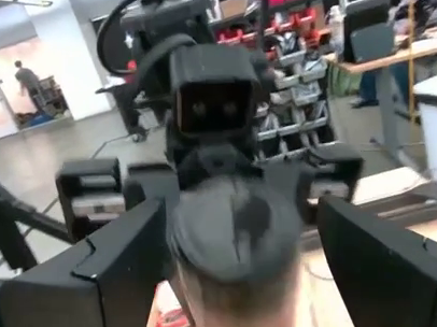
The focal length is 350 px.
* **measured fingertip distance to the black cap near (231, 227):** 1.0cm
